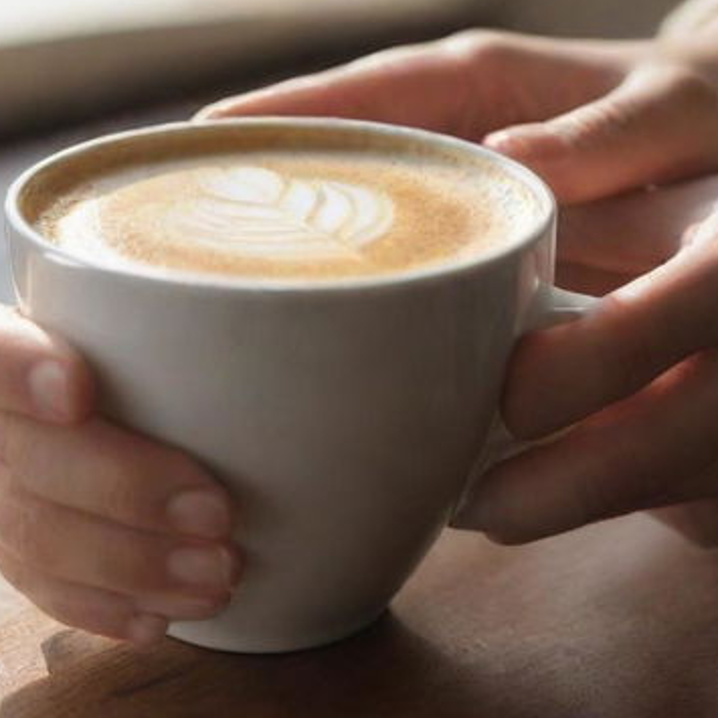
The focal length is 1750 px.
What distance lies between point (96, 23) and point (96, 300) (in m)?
0.74

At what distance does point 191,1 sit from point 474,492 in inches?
30.7

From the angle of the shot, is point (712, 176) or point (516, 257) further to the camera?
point (712, 176)

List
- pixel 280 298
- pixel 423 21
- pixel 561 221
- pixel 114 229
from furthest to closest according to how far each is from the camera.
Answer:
1. pixel 423 21
2. pixel 561 221
3. pixel 114 229
4. pixel 280 298

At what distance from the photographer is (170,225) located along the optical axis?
48 cm

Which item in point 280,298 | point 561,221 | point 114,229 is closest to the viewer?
point 280,298

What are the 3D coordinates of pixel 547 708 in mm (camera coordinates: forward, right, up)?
(476, 50, -93)

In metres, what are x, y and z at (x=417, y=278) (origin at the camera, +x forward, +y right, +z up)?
(0.42, 0.01, 0.02)

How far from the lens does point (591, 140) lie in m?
0.59

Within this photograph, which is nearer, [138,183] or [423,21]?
[138,183]

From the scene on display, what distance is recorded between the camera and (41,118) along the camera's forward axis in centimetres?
110

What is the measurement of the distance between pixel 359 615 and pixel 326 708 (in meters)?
0.03

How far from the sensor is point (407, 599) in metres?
0.53

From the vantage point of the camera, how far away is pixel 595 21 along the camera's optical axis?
2.05 m

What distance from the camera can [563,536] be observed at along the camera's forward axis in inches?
22.2

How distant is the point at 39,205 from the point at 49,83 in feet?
2.06

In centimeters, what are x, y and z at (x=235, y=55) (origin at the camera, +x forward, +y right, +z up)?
(118, -8, 21)

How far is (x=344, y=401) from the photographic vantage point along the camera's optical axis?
1.41 ft

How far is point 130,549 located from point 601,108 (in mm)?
245

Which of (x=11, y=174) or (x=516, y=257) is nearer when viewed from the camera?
(x=516, y=257)

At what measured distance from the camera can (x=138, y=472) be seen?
44 centimetres

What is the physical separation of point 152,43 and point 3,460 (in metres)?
0.70

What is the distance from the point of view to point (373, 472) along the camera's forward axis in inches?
17.7
